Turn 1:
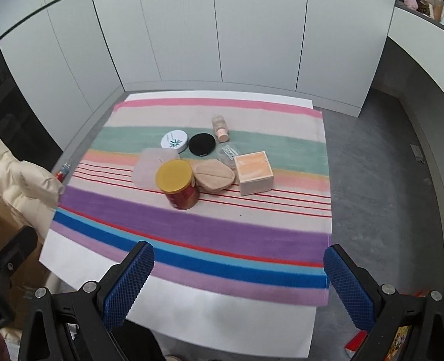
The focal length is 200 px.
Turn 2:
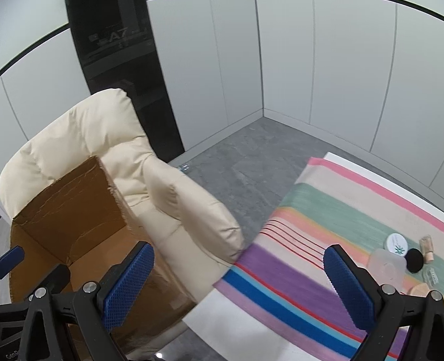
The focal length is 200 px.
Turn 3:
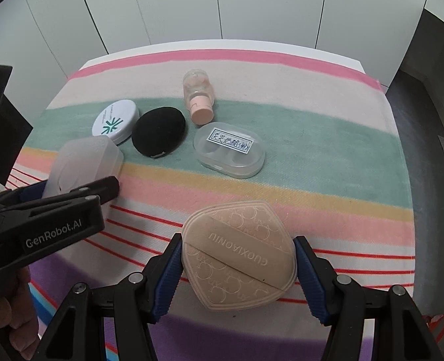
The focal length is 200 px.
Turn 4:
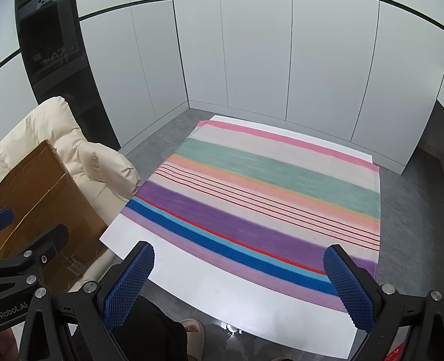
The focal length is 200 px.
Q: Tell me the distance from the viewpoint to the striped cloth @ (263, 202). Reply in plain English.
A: 42.2 cm, roughly.
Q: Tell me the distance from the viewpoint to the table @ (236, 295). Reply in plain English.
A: Maybe 29.8 cm.
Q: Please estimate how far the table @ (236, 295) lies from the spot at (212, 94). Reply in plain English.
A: Straight line: 151.9 cm.
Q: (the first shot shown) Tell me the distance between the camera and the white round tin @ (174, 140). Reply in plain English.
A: Close to 39.6 cm.
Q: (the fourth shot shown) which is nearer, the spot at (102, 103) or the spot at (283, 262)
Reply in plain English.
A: Going with the spot at (283, 262).
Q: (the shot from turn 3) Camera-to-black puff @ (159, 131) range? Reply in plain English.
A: Maybe 17.5 cm.
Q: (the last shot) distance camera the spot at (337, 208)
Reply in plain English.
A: Roughly 38.6 cm from the viewpoint.
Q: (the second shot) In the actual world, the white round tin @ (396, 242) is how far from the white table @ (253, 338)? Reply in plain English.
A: Straight line: 32.4 cm.
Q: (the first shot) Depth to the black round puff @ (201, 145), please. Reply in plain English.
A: Maybe 39.4 cm.
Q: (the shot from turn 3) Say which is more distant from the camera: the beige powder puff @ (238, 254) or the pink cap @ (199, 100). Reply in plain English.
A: It's the pink cap.
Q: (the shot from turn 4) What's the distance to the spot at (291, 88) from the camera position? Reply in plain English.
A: Roughly 113.2 cm.
